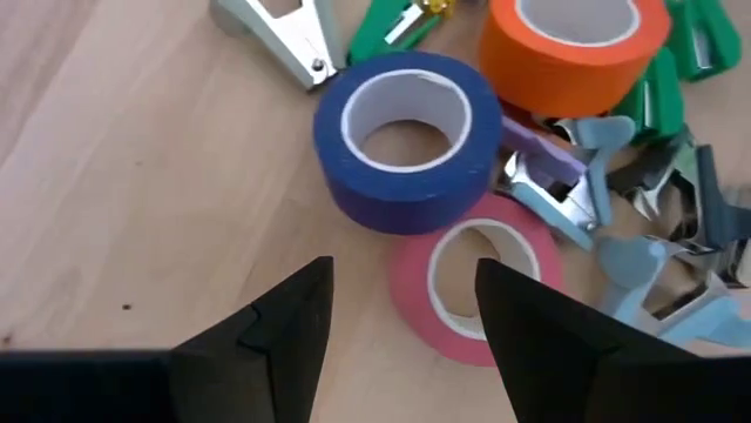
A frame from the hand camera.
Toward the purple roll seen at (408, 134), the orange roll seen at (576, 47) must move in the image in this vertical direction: down.
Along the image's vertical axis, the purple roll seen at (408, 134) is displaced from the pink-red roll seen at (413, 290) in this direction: up.
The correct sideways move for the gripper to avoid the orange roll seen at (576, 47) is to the left.
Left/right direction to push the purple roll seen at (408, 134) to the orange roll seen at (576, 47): right.
